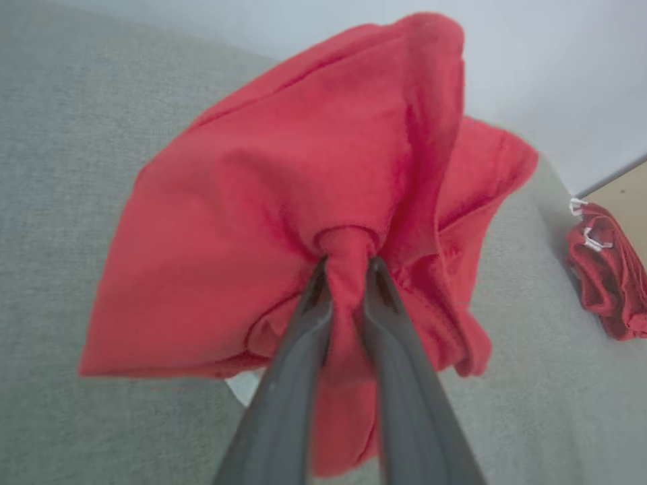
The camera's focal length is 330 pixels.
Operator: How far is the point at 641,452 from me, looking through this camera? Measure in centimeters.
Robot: About 28.0 cm.
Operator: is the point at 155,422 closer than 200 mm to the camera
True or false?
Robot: True.
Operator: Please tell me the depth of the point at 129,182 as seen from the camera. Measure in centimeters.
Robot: About 17.6 cm.
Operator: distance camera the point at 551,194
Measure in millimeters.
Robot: About 437 mm.
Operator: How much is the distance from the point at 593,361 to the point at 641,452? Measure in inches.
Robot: About 4.2 in.
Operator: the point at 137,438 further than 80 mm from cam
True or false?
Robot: True.
